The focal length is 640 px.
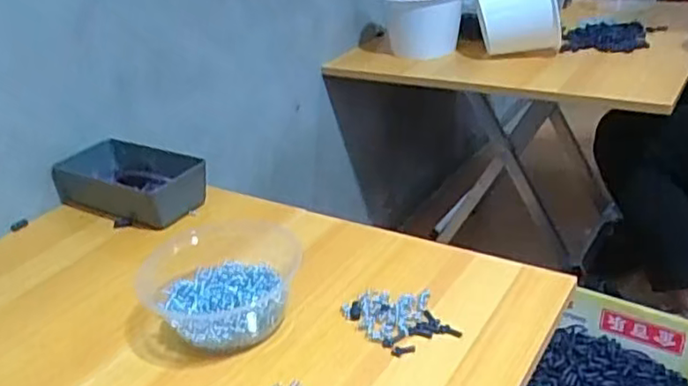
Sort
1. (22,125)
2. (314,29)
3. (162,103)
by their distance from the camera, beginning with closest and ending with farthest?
(22,125), (162,103), (314,29)

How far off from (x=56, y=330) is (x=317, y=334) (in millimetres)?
239

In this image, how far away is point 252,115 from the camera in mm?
1052

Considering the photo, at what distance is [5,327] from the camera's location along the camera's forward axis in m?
0.581

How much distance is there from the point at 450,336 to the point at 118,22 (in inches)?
22.48

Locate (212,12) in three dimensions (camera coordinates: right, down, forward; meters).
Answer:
(-0.196, -0.268, 0.946)

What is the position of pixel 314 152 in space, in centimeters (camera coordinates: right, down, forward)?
(-5.4, -7.4, 117.1)

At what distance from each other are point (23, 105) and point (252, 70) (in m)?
0.399

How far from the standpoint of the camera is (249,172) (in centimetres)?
107.8

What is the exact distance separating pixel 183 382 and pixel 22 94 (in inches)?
16.28

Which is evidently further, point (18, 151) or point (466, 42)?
point (466, 42)

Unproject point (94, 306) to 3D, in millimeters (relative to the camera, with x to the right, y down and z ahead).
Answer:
(-233, 106, 597)

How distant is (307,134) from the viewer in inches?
45.35

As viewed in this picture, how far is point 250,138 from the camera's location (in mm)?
1062

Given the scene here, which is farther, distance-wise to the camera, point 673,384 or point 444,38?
point 444,38

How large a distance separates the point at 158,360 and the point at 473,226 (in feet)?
3.353

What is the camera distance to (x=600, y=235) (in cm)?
126.6

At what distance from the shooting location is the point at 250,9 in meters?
1.019

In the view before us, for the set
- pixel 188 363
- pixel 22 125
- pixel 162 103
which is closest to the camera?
pixel 188 363

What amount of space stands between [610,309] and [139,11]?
83.8cm

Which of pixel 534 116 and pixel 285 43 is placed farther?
pixel 534 116

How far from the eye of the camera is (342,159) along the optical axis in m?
1.236

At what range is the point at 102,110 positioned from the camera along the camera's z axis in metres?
0.805
